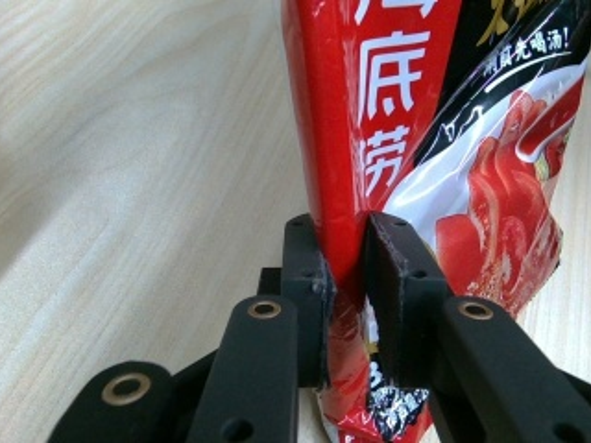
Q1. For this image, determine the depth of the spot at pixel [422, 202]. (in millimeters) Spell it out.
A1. One hundred two millimetres

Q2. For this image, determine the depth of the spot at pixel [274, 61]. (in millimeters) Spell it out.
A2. Two hundred millimetres

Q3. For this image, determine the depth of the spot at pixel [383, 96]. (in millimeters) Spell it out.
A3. Eighty-two millimetres

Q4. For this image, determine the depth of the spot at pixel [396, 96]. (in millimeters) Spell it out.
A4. Eighty-four millimetres

